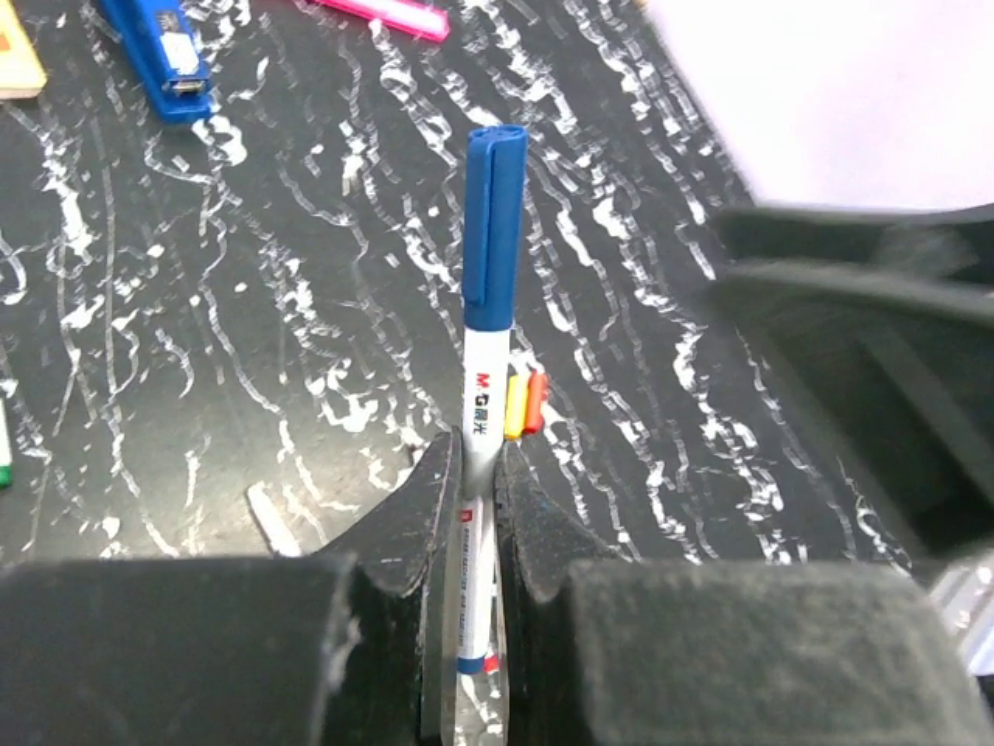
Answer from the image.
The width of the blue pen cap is 1.1 centimeters.
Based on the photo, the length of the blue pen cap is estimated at 4.0 centimeters.
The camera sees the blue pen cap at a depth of 11.2 centimeters.
